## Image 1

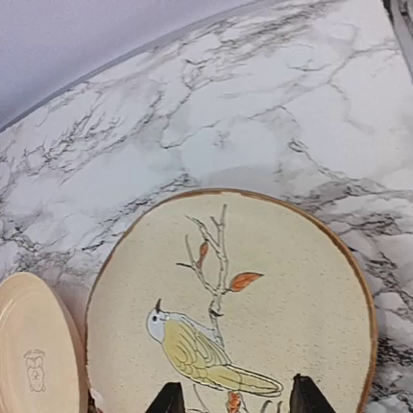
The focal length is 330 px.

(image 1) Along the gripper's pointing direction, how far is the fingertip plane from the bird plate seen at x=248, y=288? About 9.9 cm along the axis.
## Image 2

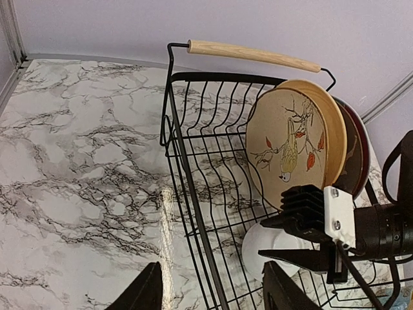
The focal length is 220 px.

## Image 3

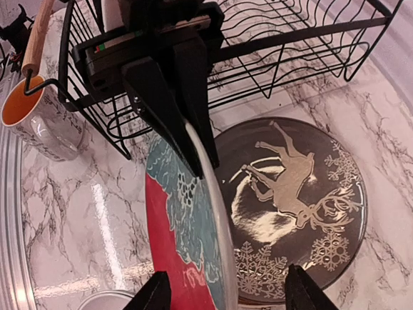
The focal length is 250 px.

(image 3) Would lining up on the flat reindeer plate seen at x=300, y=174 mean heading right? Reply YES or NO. YES
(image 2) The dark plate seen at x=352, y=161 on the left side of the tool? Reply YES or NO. NO
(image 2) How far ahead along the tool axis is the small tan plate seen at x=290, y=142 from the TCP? 24.6 cm ahead.
